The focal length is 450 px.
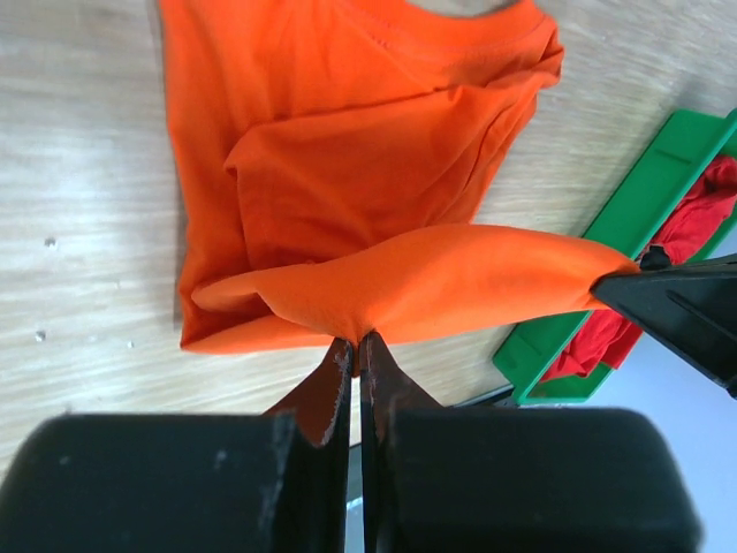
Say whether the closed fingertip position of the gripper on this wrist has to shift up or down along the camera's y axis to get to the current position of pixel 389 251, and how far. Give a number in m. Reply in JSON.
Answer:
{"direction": "up", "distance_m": 0.030}

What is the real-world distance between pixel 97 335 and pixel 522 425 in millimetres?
272

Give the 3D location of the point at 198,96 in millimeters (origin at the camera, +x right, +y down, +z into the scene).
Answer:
(-80, -85, 209)

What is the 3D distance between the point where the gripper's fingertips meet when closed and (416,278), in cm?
4.1

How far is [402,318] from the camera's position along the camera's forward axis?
17.1 centimetres

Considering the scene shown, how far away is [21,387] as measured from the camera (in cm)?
24.3

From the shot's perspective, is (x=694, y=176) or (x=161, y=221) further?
(x=694, y=176)

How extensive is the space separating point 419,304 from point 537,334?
38.1 centimetres

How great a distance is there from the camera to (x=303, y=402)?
8.5 cm

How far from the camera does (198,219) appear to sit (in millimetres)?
241

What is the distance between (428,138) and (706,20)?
0.33 metres

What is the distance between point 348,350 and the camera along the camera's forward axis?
0.12 meters

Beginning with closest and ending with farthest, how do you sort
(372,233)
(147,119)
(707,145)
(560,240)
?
(147,119) → (560,240) → (372,233) → (707,145)

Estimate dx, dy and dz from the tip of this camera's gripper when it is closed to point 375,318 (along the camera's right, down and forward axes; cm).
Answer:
(0.5, -0.5, 0.7)

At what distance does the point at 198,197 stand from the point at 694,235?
0.59 meters

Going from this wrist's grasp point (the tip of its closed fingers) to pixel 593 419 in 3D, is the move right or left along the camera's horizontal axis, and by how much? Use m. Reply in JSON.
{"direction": "right", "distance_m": 0.020}

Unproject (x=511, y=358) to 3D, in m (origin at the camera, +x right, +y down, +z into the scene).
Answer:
(0.168, 0.094, 0.533)

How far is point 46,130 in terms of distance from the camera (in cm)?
18.7

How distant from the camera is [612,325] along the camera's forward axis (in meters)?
0.60

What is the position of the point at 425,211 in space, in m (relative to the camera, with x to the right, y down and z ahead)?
(0.040, -0.049, 0.329)

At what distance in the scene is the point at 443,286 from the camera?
0.19m

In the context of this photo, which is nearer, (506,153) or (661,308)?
(661,308)

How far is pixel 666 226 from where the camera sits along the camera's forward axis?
535mm

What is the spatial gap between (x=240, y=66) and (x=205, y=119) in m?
0.03

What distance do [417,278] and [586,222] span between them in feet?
1.29

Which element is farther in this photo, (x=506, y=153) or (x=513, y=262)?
(x=506, y=153)

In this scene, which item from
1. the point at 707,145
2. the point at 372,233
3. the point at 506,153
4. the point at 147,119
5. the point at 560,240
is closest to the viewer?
the point at 147,119
